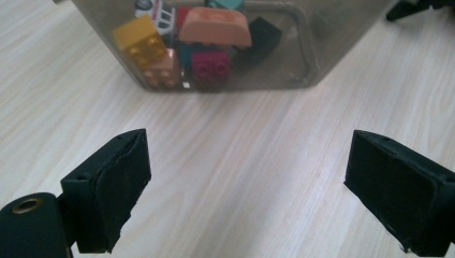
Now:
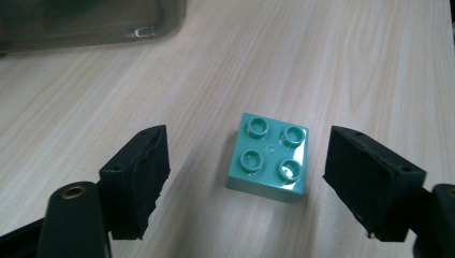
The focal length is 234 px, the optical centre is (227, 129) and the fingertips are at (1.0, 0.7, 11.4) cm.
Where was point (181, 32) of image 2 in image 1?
[320, 83]
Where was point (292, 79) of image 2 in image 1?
[390, 123]
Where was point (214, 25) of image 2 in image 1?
[340, 78]
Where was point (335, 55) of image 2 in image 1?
[421, 108]
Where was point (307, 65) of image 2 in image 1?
[401, 114]
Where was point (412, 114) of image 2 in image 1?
out of view
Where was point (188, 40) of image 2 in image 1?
[324, 88]
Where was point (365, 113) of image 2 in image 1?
[438, 152]
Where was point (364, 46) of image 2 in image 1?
[443, 103]
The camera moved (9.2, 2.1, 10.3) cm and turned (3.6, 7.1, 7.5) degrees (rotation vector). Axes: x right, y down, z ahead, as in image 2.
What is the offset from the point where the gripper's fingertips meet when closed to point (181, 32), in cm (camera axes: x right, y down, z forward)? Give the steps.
Match in image 1: (320, 83)
Lens distortion: small
Without the rotation = (320, 83) rotated by (-3.6, -7.1, -7.5) degrees = (282, 90)
Disparity in x = 282 - 181 = 101 px
Pixels from centre = 282 - 227 = 55 px
Depth = (focal length × move right - pixels from centre × move ahead) / disparity = (234 × 9.2 - 55 × 10.3) / 101 = (2152.8 - 566.5) / 101 = 1586.3 / 101 = 15.7 cm
Right of the camera = (x - centre x) × depth / focal length = (181 - 227) × 15.7 / 234 = -3.1 cm
Down from the camera = (y - centre y) × depth / focal length = (32 - 129) × 15.7 / 234 = -6.5 cm
Offset = (right, down, depth) - fingertips = (-3.1, -6.5, 15.7) - (1.0, 0.7, 11.4) = (-4.1, -7.2, 4.3) cm
Between the fingers? no
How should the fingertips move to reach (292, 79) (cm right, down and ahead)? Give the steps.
Match in image 1: (390, 123)
Lens distortion: small
Without the rotation = (390, 123) rotated by (-3.6, -7.1, -7.5) degrees = (349, 120)
Disparity in x = 349 - 292 = 57 px
Pixels from centre = 349 - 227 = 122 px
Depth = (focal length × move right - pixels from centre × move ahead) / disparity = (234 × 9.2 - 122 × 10.3) / 57 = (2152.8 - 1256.6) / 57 = 896.2 / 57 = 15.7 cm
Right of the camera = (x - centre x) × depth / focal length = (292 - 227) × 15.7 / 234 = 4.4 cm
Down from the camera = (y - centre y) × depth / focal length = (79 - 129) × 15.7 / 234 = -3.4 cm
Offset = (right, down, depth) - fingertips = (4.4, -3.4, 15.7) - (1.0, 0.7, 11.4) = (3.4, -4.1, 4.3) cm
Between the fingers? no
